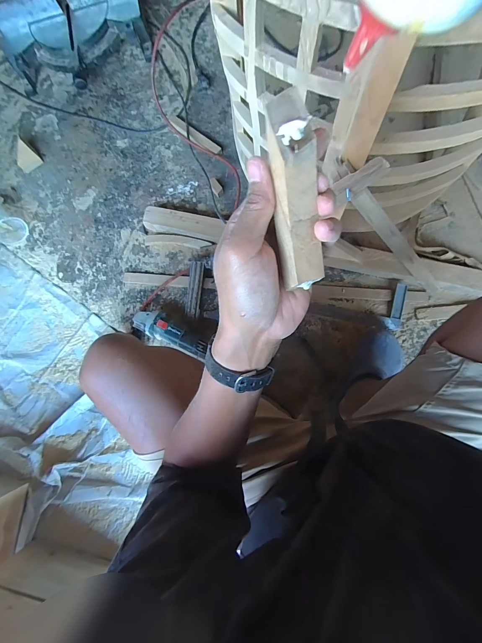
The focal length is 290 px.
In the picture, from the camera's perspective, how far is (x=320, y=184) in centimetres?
18.5

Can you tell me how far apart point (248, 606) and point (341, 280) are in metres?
0.73

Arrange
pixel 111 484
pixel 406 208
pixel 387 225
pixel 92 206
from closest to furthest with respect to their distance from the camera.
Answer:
1. pixel 387 225
2. pixel 406 208
3. pixel 111 484
4. pixel 92 206

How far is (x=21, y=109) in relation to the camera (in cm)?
93.9

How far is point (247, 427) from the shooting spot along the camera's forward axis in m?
0.31

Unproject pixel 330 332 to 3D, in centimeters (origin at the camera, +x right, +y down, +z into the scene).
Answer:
(24.0, 2.9, 77.4)

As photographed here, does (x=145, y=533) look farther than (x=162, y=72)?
No

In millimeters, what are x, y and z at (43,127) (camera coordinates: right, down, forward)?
(-634, -622, 928)

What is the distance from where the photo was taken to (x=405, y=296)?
75.9 cm

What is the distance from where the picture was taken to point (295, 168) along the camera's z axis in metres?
0.17

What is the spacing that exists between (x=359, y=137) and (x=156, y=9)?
105.3 centimetres

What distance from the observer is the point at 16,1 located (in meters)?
0.83

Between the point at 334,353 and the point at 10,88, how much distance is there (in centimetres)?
133.5

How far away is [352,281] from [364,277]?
36 millimetres

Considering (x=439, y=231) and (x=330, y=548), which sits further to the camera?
(x=439, y=231)

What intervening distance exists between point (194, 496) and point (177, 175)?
0.87 m

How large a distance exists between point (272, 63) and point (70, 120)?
0.83 m

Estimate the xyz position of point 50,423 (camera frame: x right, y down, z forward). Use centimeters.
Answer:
(-52.0, 28.0, 79.0)

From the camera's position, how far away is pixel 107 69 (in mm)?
947

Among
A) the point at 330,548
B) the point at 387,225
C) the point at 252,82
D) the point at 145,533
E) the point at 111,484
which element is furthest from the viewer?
the point at 111,484

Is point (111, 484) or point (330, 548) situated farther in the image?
point (111, 484)

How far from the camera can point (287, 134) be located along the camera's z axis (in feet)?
0.56

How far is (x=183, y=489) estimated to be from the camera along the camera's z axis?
11.21 inches
